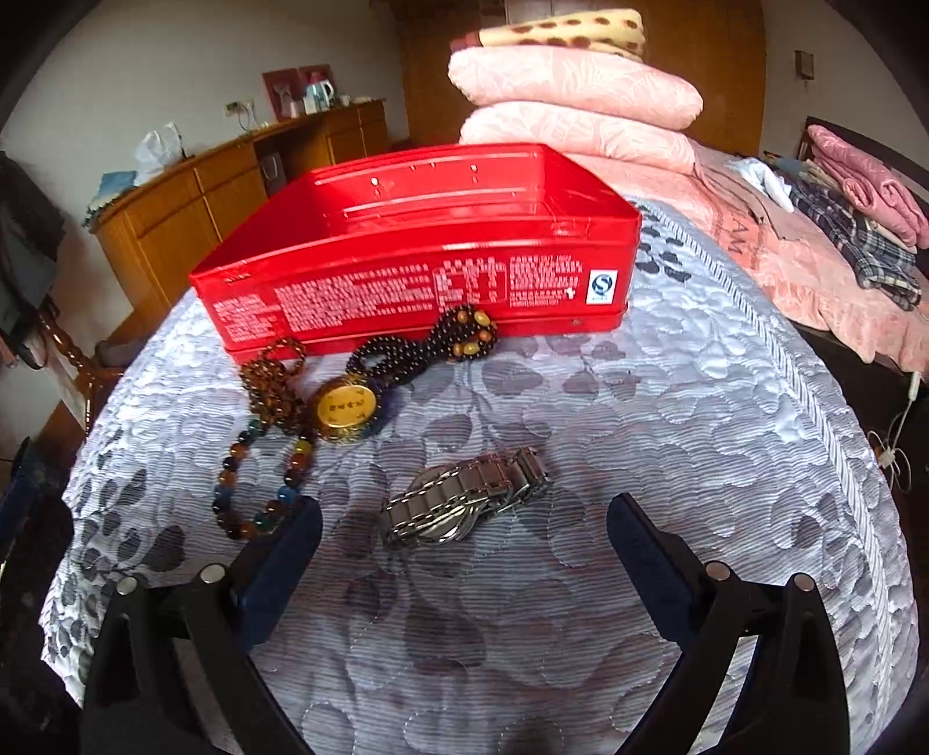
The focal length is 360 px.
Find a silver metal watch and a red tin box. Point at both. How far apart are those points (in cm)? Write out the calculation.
Silver metal watch: pixel (450, 496), depth ≈ 11.8 cm
Red tin box: pixel (369, 247), depth ≈ 14.5 cm
Gap across the image ≈ 10.7 cm
Depth gap = 14.5 - 11.8 = 2.7 cm
Straight-line distance = √(gap across the image² + depth gap²) = √(10.7² + 2.7²) = 11.0 cm
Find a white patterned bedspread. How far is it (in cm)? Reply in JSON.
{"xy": [514, 638], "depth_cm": 9.5}
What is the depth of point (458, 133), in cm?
308.4
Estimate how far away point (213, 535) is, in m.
0.121
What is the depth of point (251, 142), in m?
1.186
